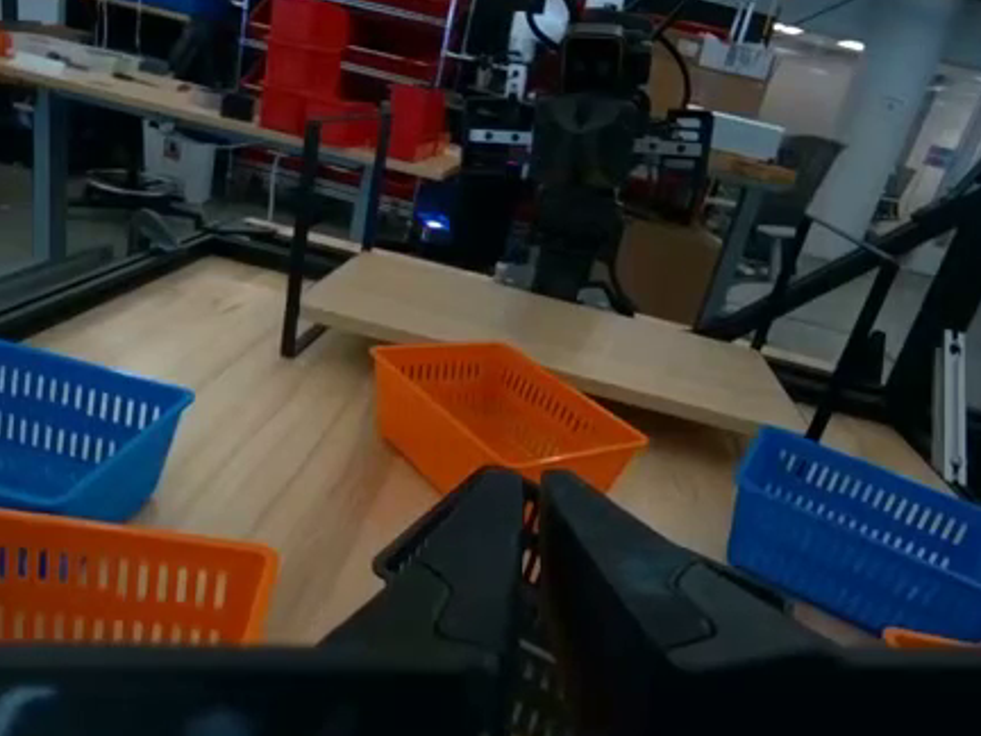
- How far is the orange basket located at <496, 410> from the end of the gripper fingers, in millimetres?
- 433 millimetres
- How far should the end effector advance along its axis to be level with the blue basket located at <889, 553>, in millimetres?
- 238 millimetres
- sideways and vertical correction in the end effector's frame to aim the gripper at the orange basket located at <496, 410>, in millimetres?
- 5 millimetres right, then 150 millimetres down
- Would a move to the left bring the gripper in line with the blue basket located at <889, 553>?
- no
